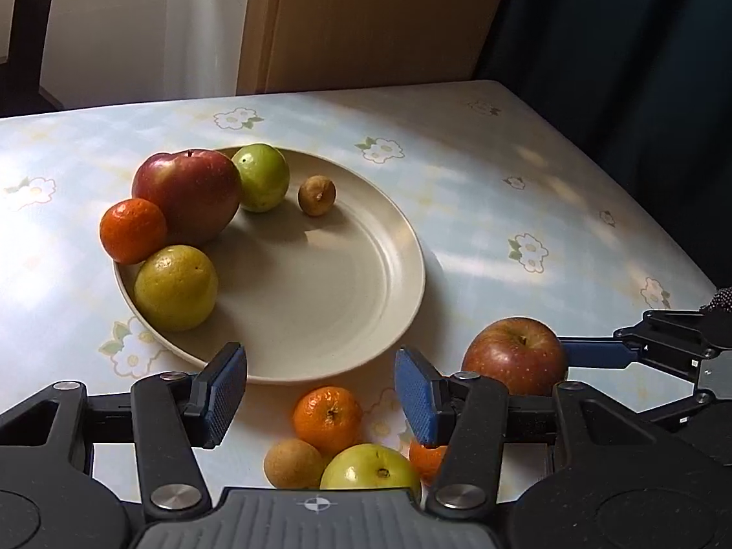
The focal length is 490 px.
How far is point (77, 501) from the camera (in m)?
0.055
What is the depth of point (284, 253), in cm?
32.5
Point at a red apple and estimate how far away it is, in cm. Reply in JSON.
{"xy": [189, 193], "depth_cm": 27.5}
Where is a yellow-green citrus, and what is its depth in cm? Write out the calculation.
Position in the image: (174, 288)
Endpoints: (149, 256), (204, 321)
Span in the image = √((204 - 149)² + (321 - 256)²) = 85 px
Physical span ≈ 4.5 cm
Depth = focal length × physical span / span in the image = 490 × 4.5 / 85 = 25.9 cm
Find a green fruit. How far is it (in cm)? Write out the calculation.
Position in the image: (262, 177)
Endpoints: (257, 143), (269, 211)
Span in the image = √((269 - 257)² + (211 - 143)²) = 69 px
Physical span ≈ 4.8 cm
Depth = focal length × physical span / span in the image = 490 × 4.8 / 69 = 34.1 cm
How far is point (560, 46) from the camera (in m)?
0.566
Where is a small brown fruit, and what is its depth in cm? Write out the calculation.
Position in the image: (316, 195)
Endpoints: (317, 175), (317, 217)
Span in the image = 217 - 175 = 42 px
Physical span ≈ 3.0 cm
Depth = focal length × physical span / span in the image = 490 × 3.0 / 42 = 35.0 cm
